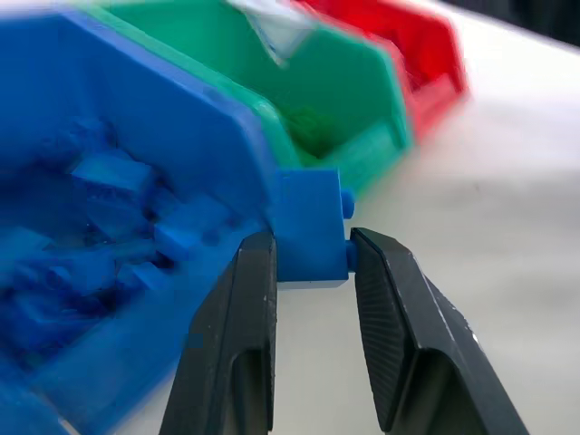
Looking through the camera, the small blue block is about 9.5 cm away.
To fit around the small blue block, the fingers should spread 1.9 cm.
